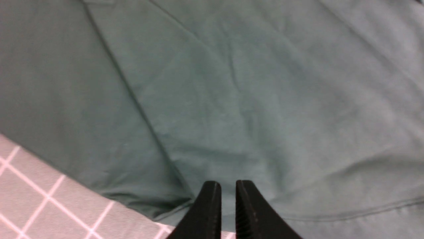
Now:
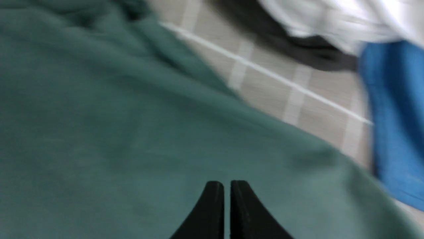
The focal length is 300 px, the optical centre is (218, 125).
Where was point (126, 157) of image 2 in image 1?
out of view
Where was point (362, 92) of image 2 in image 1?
out of view
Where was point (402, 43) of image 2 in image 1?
out of view
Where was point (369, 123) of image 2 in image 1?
out of view
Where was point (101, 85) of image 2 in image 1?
out of view
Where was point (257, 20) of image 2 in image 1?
out of view
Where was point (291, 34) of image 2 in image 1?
out of view
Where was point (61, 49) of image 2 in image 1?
out of view
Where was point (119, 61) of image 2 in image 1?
out of view
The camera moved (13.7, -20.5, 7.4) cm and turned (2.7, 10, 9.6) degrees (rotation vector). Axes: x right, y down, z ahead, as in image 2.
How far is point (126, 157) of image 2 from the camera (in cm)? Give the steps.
Match in image 1: out of view, so can't triangulate
Depth: about 19.0 cm
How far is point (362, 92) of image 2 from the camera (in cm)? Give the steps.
Match in image 1: out of view, so can't triangulate
Depth: about 24.4 cm
